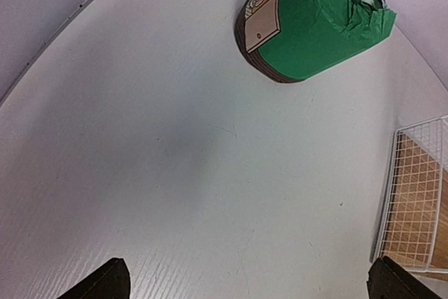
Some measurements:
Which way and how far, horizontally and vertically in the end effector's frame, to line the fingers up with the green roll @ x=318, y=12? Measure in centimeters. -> right 5.1 cm and up 8.6 cm
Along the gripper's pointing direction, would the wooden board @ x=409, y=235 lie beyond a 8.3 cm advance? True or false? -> true
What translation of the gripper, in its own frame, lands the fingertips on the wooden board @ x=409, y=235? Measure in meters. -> right 0.221 m, down 0.184 m and forward 0.181 m
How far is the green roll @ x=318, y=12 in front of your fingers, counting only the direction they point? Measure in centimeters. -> 15.6 cm
